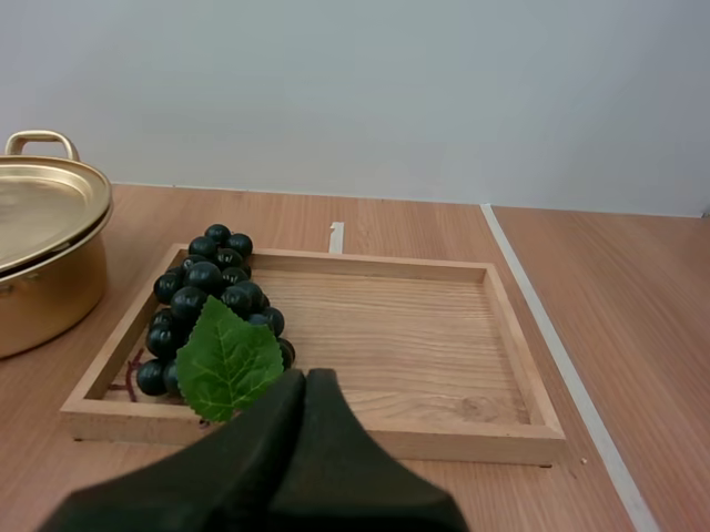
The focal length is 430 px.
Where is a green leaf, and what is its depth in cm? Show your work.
Location: (227, 365)
Opposite edges: (200, 414), (250, 325)
Apparent span = sqrt((250 - 200)^2 + (414 - 325)^2) = 102 px
Physical span: about 5.0 cm
Distance from the camera = focal length * physical span / apparent span = 430 * 5.0 / 102 = 21.1 cm
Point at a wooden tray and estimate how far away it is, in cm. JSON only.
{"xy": [419, 337], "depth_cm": 29.9}
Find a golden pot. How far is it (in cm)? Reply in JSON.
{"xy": [56, 200], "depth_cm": 29.8}
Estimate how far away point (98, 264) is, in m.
0.299
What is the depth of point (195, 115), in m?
0.436
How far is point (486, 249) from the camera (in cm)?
41.1
